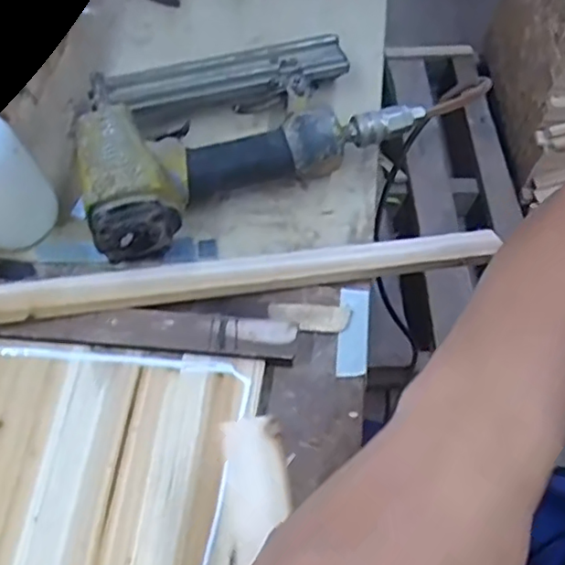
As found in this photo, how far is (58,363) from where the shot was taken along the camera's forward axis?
38.8 centimetres

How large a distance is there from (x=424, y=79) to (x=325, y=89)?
955 millimetres

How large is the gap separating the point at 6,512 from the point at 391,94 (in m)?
1.24

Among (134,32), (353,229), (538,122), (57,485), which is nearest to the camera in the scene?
(57,485)

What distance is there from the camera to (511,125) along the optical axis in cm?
122.4

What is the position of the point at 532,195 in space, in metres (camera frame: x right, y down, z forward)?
(0.487, -0.170, 1.177)

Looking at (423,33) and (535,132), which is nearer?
(535,132)

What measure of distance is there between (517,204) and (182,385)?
100.4 cm

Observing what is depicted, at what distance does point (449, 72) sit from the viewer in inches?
54.49

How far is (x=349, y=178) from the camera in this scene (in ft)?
1.58

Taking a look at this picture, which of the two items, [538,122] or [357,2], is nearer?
[357,2]

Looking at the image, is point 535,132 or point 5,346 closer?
point 5,346

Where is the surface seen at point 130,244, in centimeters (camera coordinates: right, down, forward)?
(-10.5, -2.6, 41.6)

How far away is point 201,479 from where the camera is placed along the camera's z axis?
1.183ft

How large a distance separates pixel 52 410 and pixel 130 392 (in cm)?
4.8

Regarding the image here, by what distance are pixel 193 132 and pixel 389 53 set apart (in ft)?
3.22

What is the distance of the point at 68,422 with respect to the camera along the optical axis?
37.2cm

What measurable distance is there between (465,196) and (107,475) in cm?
103.2

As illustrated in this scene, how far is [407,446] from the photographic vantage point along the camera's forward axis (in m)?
0.22

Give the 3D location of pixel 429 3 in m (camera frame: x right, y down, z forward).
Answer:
(0.410, -0.780, 1.689)

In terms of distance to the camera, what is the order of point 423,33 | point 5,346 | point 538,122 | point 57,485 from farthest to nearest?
point 423,33 → point 538,122 → point 5,346 → point 57,485

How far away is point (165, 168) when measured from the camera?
422mm

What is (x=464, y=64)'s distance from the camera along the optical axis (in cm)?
137.9
